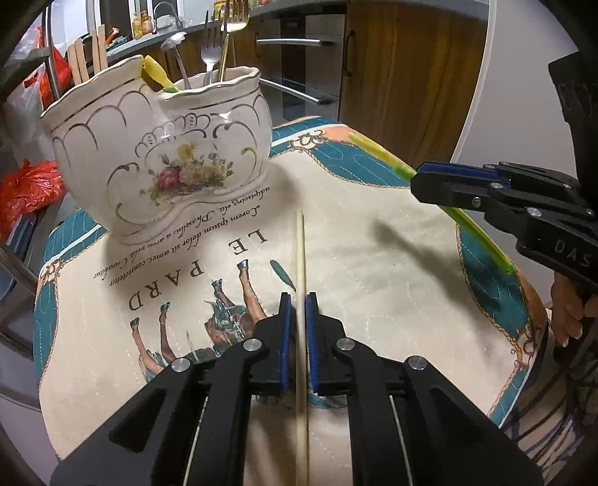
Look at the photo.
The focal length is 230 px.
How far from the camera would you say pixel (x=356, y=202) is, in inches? 7.1 in
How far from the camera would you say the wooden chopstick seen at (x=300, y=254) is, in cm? 14.9 cm
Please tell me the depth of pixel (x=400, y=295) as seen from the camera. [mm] 129 mm
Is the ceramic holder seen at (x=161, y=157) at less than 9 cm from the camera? No
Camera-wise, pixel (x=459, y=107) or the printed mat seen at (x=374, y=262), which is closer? The printed mat seen at (x=374, y=262)
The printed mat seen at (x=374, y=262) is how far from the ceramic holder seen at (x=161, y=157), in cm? 15.5 cm
